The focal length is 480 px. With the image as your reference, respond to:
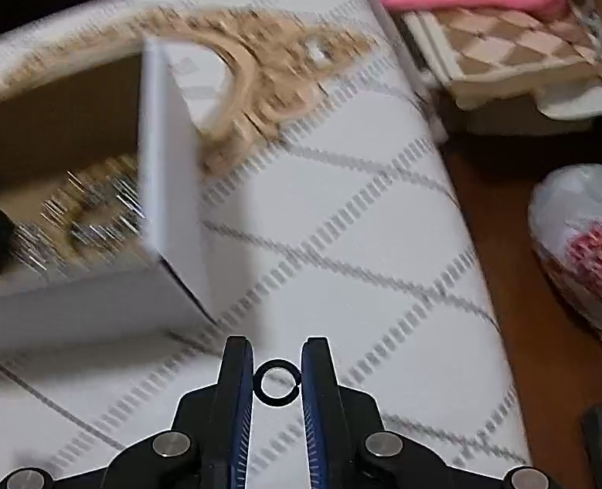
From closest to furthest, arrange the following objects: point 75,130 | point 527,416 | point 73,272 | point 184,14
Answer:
point 73,272
point 75,130
point 184,14
point 527,416

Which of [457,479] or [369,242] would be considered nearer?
[457,479]

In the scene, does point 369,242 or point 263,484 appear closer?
point 263,484

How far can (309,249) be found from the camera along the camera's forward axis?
0.224 metres

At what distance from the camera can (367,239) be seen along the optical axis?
223 mm

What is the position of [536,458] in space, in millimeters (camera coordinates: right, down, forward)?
(321, 290, 542)

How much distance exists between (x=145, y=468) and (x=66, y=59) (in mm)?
357

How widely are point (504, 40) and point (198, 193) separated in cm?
56.4

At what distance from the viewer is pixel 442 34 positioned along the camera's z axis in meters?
0.629

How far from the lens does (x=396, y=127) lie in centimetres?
25.3

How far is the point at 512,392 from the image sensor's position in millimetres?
184

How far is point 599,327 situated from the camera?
561mm

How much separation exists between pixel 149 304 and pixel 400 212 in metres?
0.124

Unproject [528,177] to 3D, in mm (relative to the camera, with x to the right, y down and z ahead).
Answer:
(385, -110, 736)

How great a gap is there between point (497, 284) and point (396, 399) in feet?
1.766

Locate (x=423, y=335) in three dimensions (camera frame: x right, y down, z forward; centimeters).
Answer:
(5.3, 3.9, 19.8)

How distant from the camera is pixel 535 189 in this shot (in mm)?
724

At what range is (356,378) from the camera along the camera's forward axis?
0.193 meters

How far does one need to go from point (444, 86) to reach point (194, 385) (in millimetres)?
538

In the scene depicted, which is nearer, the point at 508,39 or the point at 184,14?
the point at 184,14

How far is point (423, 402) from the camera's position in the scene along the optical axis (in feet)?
0.606

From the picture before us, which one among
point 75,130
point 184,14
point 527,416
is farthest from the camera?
point 527,416

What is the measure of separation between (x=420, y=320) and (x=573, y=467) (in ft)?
1.748
